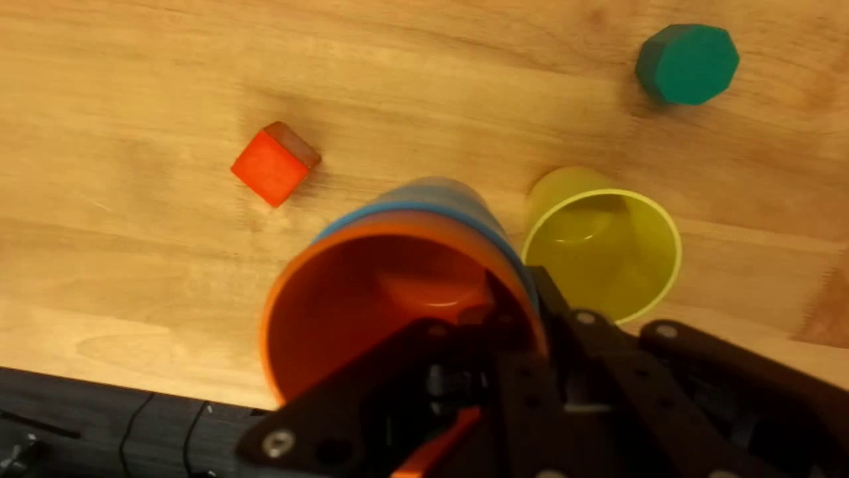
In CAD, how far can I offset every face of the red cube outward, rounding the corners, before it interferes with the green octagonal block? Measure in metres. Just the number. 0.192
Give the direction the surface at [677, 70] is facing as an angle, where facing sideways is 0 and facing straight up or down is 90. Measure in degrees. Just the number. 87
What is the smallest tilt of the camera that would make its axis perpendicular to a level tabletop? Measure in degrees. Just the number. 25
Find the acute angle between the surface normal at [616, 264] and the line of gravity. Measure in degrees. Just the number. 82
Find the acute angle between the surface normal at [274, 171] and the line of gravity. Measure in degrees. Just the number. 1
